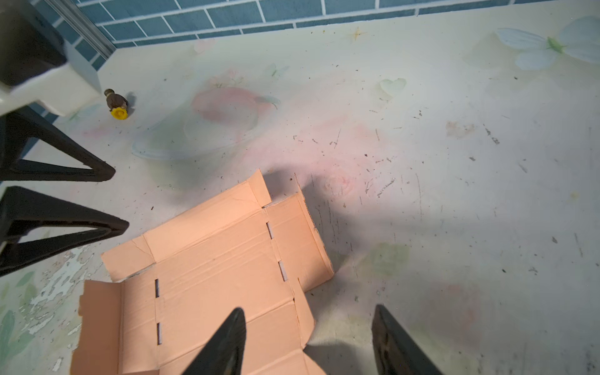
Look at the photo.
> How far away along the pointing direction is the paper box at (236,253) from the gripper fingertips?
Options: 12.7 cm | 6.4 cm
12.7 cm
> Would you say the paper box is left or right of the gripper?
Options: right | left
left
